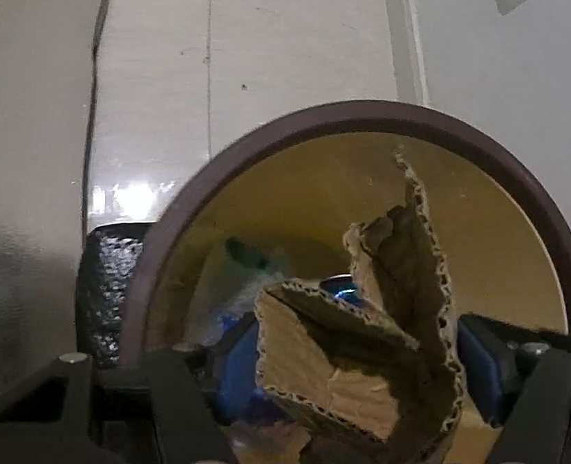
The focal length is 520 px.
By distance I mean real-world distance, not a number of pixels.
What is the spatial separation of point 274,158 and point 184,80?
1.870 ft

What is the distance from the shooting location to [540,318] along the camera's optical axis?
0.28m

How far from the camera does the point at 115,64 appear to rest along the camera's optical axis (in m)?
0.72

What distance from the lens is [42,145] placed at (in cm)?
46.5

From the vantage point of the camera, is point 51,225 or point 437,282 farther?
point 51,225

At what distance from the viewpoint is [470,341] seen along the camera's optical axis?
11.8cm

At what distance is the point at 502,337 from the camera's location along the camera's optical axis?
0.11 m

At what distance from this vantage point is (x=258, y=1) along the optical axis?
791 millimetres

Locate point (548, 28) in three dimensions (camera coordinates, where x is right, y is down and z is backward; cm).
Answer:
(28.9, -22.8, -48.8)

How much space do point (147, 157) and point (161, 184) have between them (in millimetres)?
45

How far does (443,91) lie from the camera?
71.1 centimetres

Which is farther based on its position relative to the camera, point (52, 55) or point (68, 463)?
point (52, 55)

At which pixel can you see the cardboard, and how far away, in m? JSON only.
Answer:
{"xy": [363, 365], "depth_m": 0.153}

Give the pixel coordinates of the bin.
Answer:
(536, 178)

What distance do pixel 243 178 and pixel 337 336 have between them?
0.328 feet

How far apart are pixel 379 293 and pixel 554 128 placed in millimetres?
461

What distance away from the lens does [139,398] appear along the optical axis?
9.2 cm

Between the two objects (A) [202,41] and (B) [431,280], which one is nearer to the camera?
(B) [431,280]

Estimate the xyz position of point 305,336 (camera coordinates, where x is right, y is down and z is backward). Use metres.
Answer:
(0.006, 0.033, -0.159)
